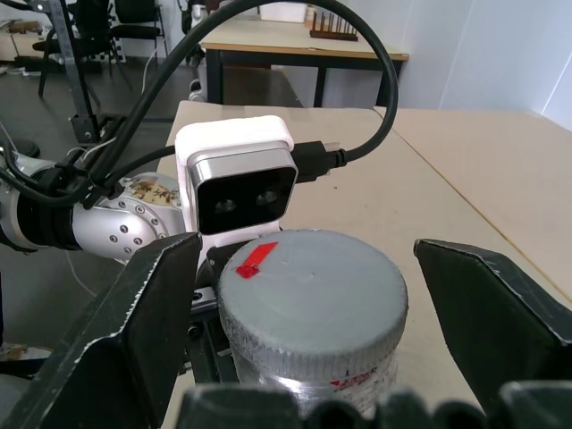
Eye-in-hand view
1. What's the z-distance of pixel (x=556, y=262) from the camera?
~36.7 centimeters
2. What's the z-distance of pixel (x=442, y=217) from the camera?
~42.5 centimeters
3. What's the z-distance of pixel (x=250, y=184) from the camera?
~14.0 centimeters
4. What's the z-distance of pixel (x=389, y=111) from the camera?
~18.8 centimeters
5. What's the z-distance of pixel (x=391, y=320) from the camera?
~8.3 centimeters
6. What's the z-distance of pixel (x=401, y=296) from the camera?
~8.9 centimeters
